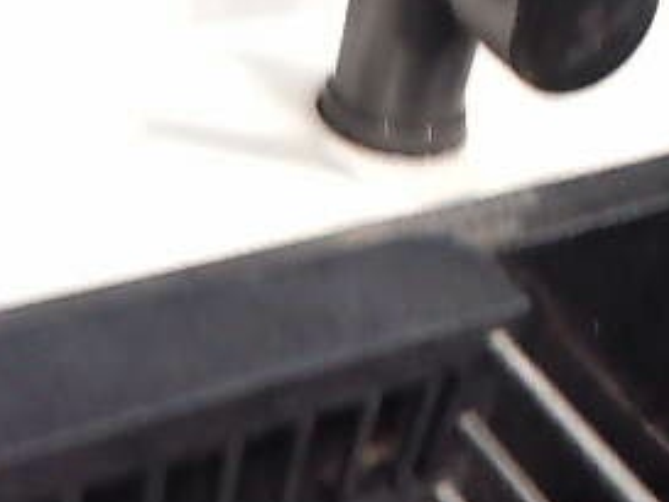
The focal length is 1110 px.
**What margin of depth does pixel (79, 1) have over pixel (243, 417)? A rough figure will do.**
~9 centimetres

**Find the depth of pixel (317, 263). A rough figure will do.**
~29 centimetres

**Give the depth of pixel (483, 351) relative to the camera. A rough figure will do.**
~29 centimetres

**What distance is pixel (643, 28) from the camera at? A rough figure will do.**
~28 centimetres

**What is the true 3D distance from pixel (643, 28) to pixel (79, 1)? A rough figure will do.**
~17 centimetres

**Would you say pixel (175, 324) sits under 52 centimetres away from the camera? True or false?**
True

